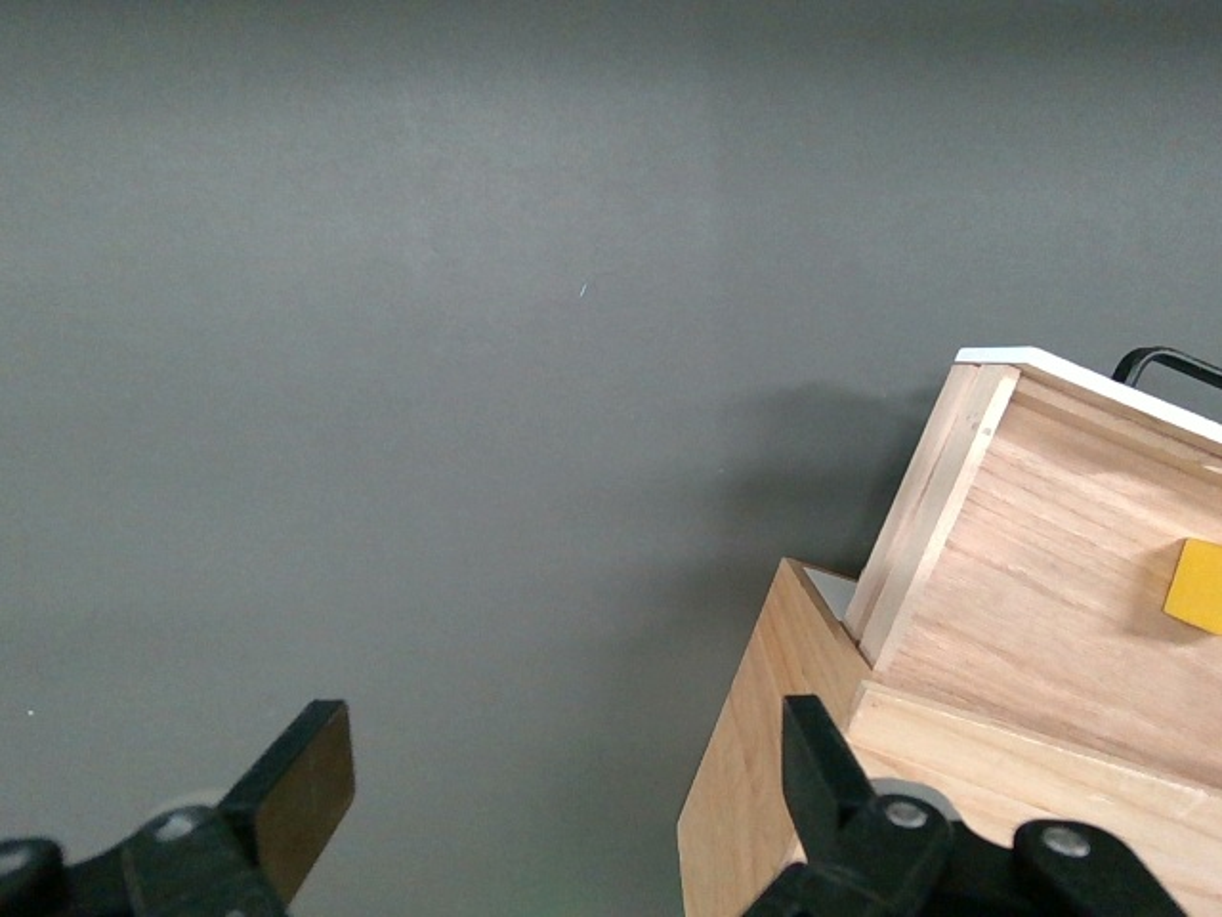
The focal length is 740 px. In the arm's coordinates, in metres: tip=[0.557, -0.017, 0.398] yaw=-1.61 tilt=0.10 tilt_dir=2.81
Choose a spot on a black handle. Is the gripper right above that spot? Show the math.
Black handle: at (1138, 358)
Where the gripper would land: (618, 451)
Offset right in the image ≈ 0.291 m
Offset up in the image ≈ 0.071 m
Image right, in the arm's axes = (cos(yaw), sin(yaw)) = (cos(-1.61), sin(-1.61)) = (-0.039, -0.999)
Image up, in the arm's axes = (-sin(yaw), cos(yaw)) = (0.999, -0.039)
Move = offset right · image right + offset up · image up = 0.291 · (-0.039, -0.999) + 0.071 · (0.999, -0.039) = (0.060, -0.293) m
Goal = tip + move = (0.557, -0.017) + (0.060, -0.293) = (0.617, -0.310) m
Distance to move = √(0.060² + (-0.293)²) = 0.299 m
Lined up (within 0.02 m)? 0.299 ≥ 0.02, so no
